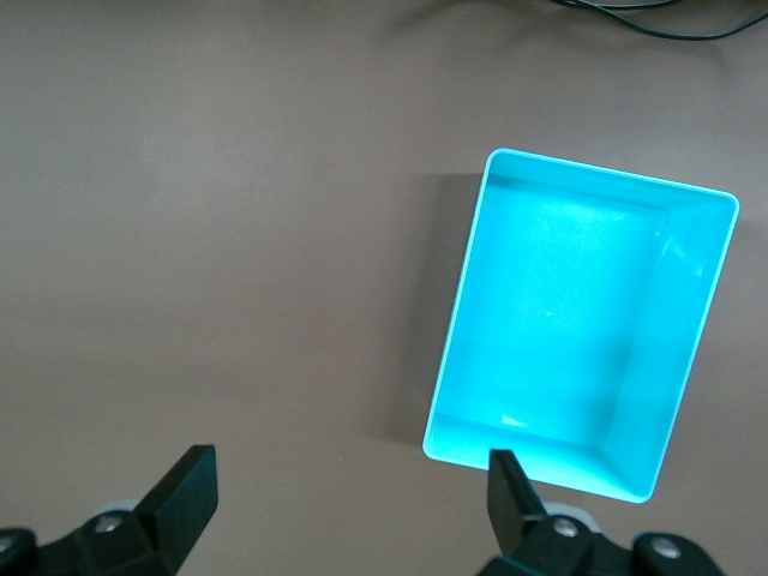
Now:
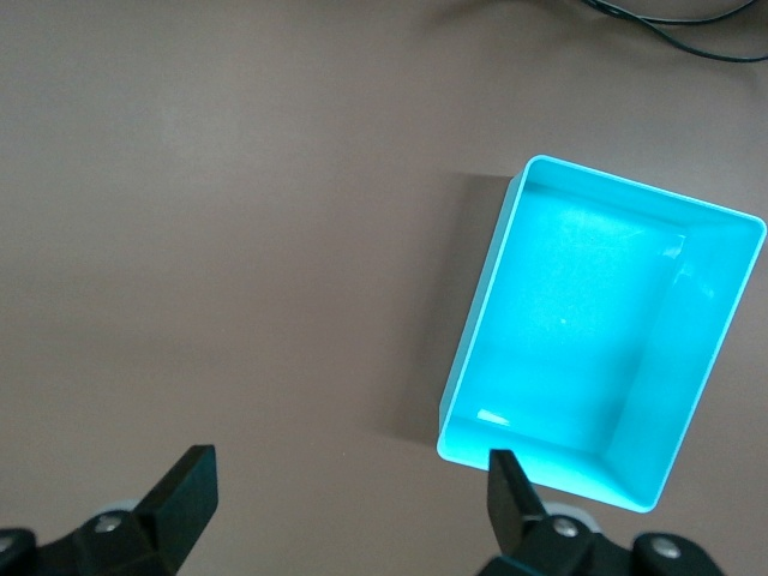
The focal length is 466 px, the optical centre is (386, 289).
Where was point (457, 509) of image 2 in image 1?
[458, 511]
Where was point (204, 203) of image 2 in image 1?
[187, 223]
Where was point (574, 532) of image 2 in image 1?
on the gripper
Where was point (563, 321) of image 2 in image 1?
[548, 313]
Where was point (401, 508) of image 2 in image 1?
[401, 512]
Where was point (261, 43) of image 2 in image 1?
[230, 65]
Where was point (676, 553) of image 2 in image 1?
on the gripper
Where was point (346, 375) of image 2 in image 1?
[336, 381]
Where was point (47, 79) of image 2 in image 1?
[34, 117]
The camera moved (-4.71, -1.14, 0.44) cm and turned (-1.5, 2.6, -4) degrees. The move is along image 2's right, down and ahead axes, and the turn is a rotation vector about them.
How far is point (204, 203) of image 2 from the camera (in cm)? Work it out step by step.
In image 1: (187, 223)
Lens distortion: small
Corrected for the turn = (187, 223) rotated by (1.5, -2.6, 4) degrees = (166, 194)
Disparity in x = 166 - 204 = -38 px
Pixels from centre = 166 - 386 = -220 px
Depth = (focal length × move right - pixels from centre × move ahead) / disparity = (466 × (-4.71) - (-220) × 0.44) / (-38) = (-2194.86 - (-96.8)) / (-38) = -2098.06 / (-38) = 55.2 cm
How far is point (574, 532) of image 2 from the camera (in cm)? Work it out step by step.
In image 1: it moves with the camera, so can't triangulate
Depth ≈ 10.1 cm
